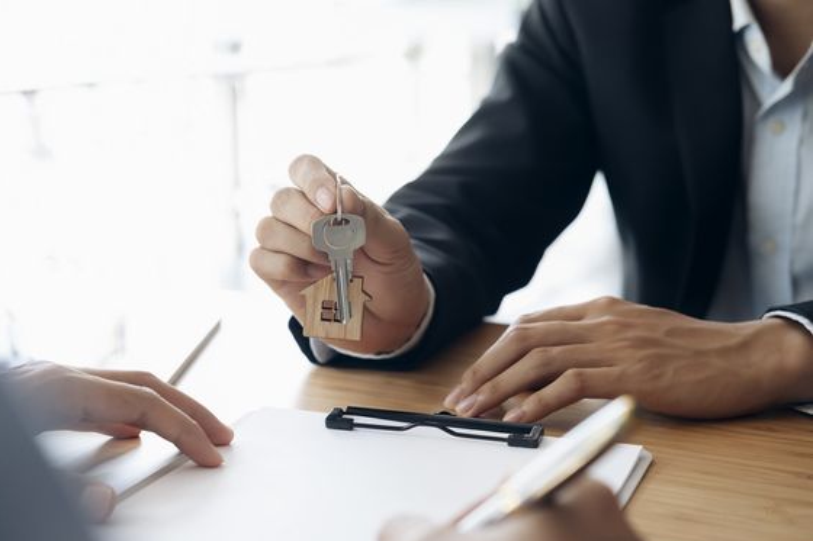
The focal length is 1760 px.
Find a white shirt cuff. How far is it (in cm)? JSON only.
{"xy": [410, 344], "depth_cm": 97.1}
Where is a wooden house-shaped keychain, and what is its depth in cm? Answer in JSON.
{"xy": [328, 311], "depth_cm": 91.7}
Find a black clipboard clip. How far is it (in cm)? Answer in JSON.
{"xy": [436, 421], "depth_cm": 85.8}
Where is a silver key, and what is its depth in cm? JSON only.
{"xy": [340, 248], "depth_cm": 90.7}
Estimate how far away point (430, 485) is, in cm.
79.2
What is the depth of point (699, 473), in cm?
81.4
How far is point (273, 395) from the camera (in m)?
0.93
